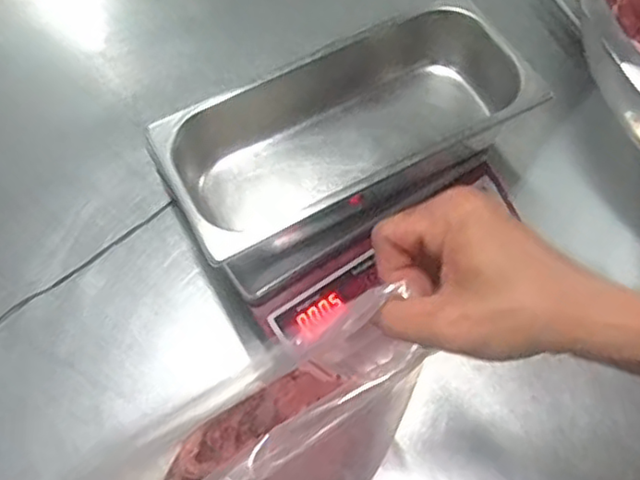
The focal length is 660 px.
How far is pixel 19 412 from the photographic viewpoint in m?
0.686

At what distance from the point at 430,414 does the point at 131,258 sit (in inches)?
14.99

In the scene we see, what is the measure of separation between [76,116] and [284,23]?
0.301 metres

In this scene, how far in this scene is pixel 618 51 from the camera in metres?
0.598

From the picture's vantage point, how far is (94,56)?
87.6 cm

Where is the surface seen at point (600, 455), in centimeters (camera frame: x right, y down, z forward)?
(27.8, 21.4, 64.3)

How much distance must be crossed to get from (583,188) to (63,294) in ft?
2.033

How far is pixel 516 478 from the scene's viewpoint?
0.646m

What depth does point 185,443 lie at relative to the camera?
20.92 inches

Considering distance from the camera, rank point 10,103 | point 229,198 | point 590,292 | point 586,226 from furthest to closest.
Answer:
point 10,103 → point 586,226 → point 229,198 → point 590,292

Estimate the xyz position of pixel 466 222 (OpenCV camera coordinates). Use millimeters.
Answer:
(76, -9, 339)

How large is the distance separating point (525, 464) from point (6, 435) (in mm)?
518

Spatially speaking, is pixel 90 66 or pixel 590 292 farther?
pixel 90 66

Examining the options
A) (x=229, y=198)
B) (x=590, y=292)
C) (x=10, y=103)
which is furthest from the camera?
(x=10, y=103)

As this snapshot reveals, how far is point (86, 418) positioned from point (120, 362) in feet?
0.215

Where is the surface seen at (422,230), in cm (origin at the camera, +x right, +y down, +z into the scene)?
(5.5, -0.5, 34.8)

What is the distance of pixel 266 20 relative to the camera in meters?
0.903

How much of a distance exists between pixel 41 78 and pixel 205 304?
0.391m

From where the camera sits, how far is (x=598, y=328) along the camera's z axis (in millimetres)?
322

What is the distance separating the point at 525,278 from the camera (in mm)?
327

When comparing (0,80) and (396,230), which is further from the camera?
(0,80)

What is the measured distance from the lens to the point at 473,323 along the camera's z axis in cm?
33.0

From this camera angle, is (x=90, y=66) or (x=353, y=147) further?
(x=90, y=66)
